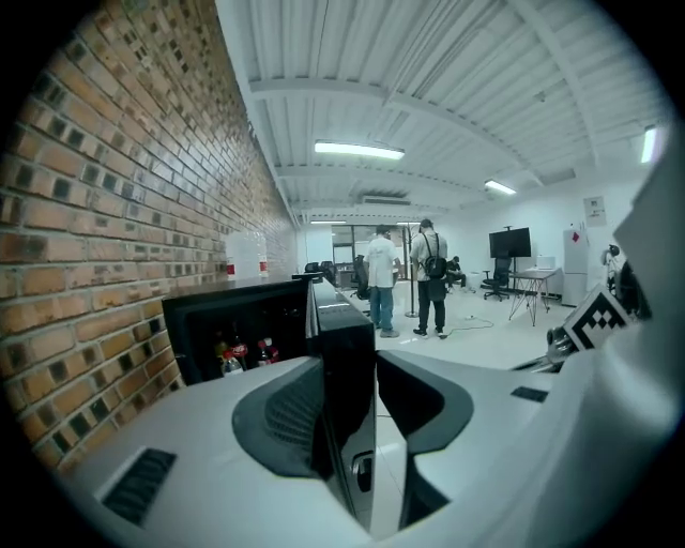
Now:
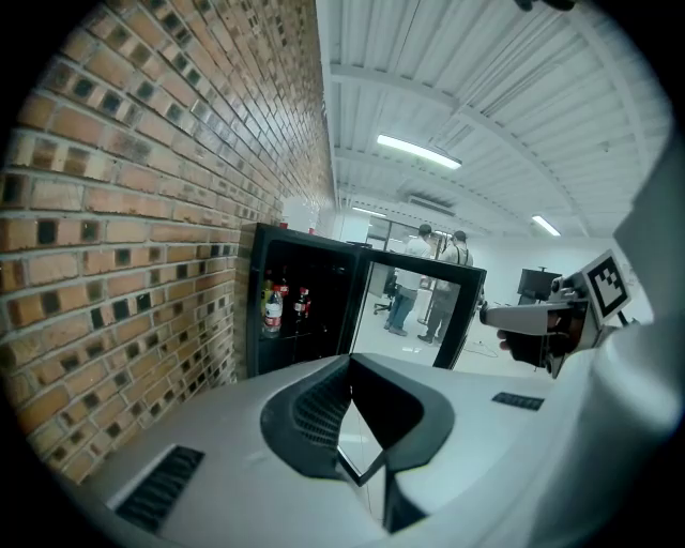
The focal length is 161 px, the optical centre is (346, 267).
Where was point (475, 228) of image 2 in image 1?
[433, 209]
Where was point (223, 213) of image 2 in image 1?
[150, 280]
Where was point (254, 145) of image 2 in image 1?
[168, 190]
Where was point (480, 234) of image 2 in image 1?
[439, 214]
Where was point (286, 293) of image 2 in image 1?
[245, 352]
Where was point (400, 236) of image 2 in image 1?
[365, 236]
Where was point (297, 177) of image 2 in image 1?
[235, 209]
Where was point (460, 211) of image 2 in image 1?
[415, 198]
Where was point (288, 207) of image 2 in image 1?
[230, 245]
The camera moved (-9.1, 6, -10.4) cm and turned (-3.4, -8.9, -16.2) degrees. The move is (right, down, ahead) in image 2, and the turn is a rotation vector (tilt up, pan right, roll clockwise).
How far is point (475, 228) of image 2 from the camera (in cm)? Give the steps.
Match in image 1: (433, 209)
Lens distortion: too large to triangulate
Estimated depth ≈ 430.5 cm
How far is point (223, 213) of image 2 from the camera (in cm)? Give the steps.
Match in image 1: (150, 280)
Lens distortion: too large to triangulate
Estimated depth ≈ 53.1 cm
